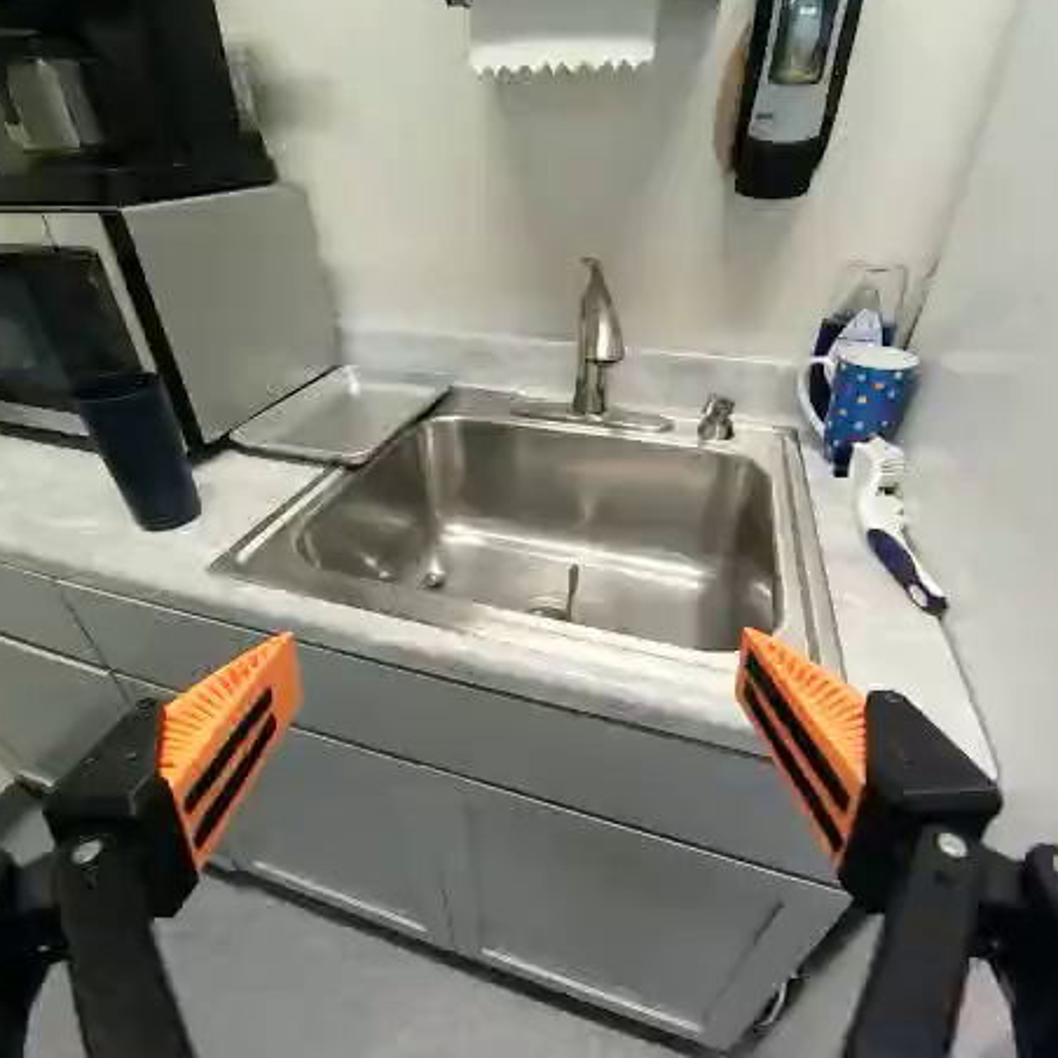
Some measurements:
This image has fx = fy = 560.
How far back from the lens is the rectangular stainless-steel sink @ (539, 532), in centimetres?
Estimated at 94.1 cm.
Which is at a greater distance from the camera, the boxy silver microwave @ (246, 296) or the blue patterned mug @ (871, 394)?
I'd go with the boxy silver microwave.
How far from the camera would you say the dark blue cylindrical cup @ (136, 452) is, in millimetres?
I'd estimate 587 mm.
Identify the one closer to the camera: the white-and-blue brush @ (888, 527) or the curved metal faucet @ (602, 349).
The closer one is the white-and-blue brush.
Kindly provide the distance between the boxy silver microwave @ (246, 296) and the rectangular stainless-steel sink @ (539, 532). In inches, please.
My estimate is 22.3 in.
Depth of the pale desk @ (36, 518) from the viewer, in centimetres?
It's roughly 67.9 cm from the lens.
